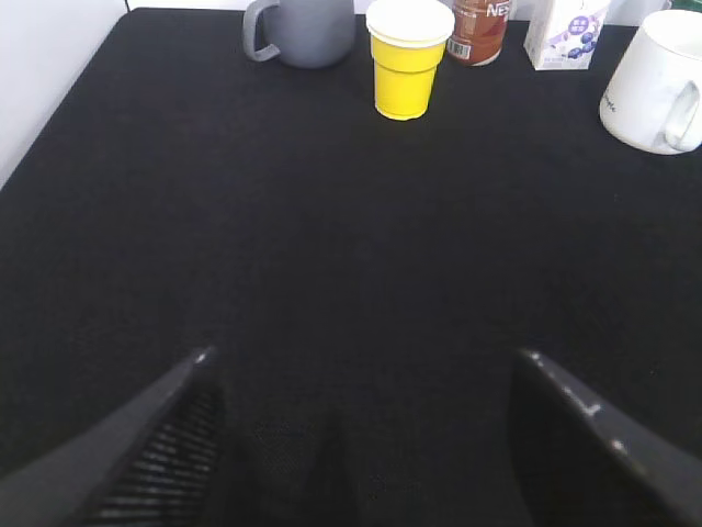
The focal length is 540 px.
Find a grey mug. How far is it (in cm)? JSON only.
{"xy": [301, 31], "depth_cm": 50.2}
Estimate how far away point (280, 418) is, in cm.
28.9
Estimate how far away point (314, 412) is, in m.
0.29
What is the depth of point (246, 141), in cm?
45.1
